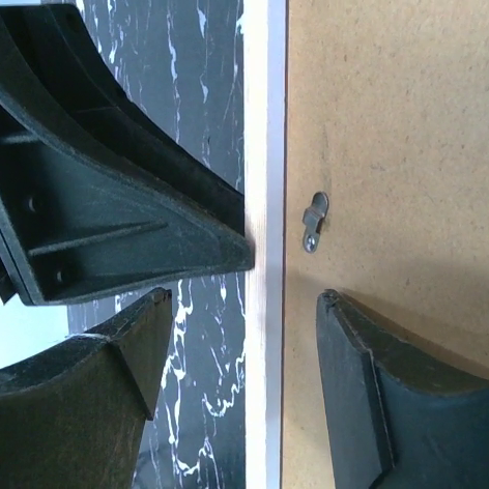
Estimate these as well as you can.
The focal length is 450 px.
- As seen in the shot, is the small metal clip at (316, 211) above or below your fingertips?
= above
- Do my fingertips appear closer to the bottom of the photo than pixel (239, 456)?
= no
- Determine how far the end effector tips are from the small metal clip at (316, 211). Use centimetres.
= 3.9
